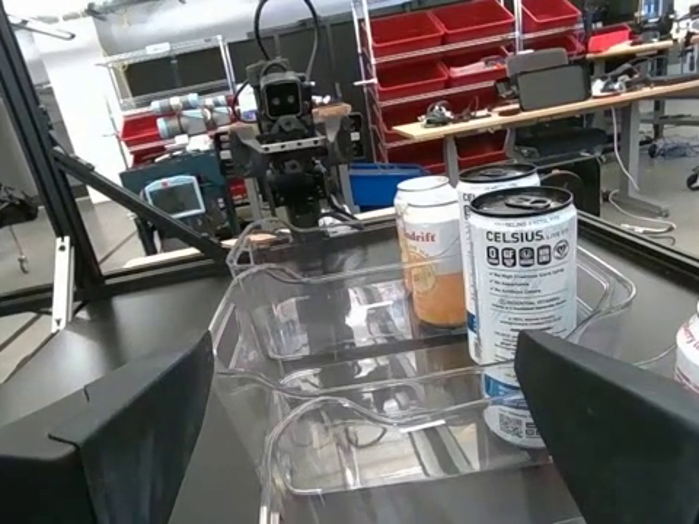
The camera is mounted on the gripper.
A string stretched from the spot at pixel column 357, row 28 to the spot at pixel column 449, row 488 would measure 334.4 cm.
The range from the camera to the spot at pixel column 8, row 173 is 420.0 cm.
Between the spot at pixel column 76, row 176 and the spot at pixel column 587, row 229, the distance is 71.4 cm.
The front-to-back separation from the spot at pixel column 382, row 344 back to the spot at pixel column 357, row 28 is 270.5 cm.
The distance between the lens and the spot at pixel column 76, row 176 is 65.0 cm.
